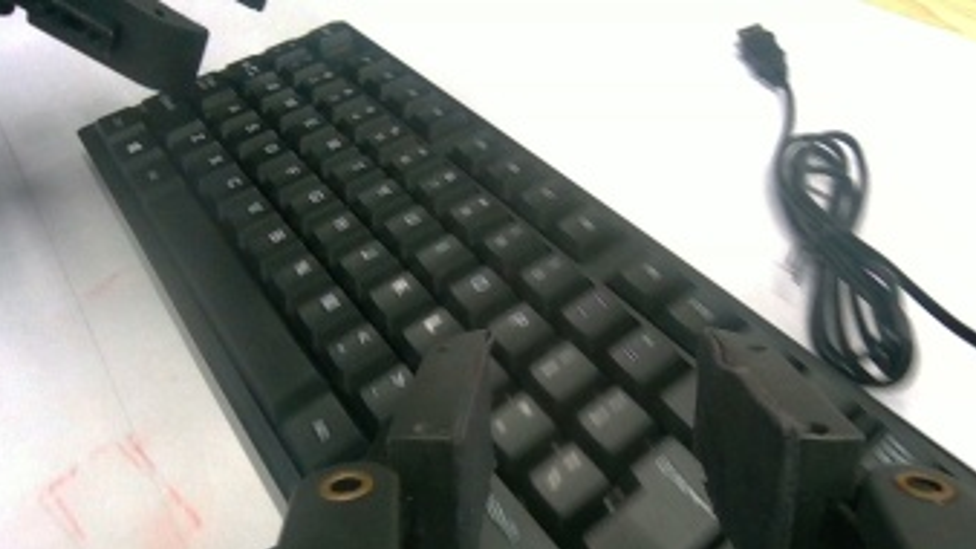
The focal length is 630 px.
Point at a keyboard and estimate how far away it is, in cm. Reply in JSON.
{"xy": [353, 226], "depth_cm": 20.3}
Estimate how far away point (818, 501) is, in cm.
7.3
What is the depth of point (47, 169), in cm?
26.5
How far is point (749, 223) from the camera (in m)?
0.227
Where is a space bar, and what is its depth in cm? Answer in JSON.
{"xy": [281, 379], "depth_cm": 16.8}
